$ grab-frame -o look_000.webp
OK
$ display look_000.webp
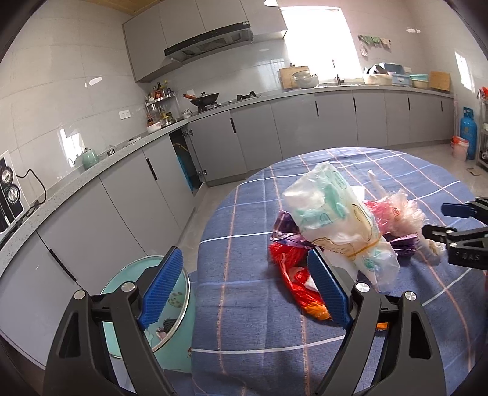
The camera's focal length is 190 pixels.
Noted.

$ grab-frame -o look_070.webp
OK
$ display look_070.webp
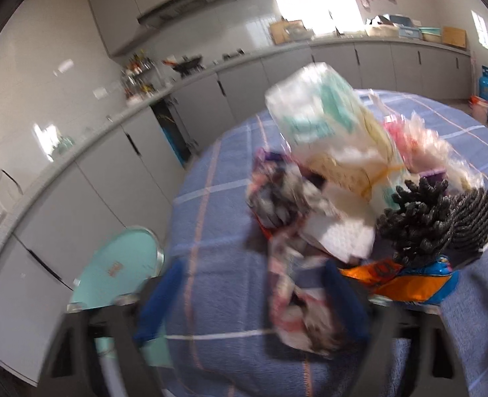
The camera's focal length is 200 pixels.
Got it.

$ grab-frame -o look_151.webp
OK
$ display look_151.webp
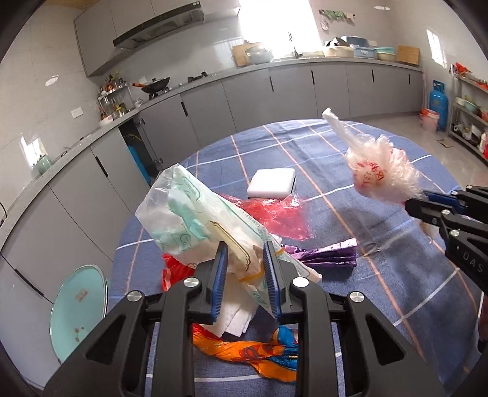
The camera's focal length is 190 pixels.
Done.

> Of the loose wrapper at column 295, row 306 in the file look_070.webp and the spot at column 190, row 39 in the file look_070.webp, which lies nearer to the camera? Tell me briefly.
Going with the loose wrapper at column 295, row 306 in the file look_070.webp.
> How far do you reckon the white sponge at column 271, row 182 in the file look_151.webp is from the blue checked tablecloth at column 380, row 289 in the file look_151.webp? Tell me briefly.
The distance is about 0.183 m.
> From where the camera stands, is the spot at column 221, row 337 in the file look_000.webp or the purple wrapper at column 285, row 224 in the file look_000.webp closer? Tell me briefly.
The spot at column 221, row 337 in the file look_000.webp is nearer the lens.
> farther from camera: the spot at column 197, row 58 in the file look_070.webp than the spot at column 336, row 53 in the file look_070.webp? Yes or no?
Yes
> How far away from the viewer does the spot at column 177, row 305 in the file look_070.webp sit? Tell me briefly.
Close to 0.151 m.
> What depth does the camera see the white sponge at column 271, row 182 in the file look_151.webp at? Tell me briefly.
About 0.245 m from the camera.
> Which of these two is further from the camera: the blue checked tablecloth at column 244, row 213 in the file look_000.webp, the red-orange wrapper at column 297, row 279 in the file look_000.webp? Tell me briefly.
It's the blue checked tablecloth.
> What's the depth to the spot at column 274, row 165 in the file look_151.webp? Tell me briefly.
It's 0.330 m away.
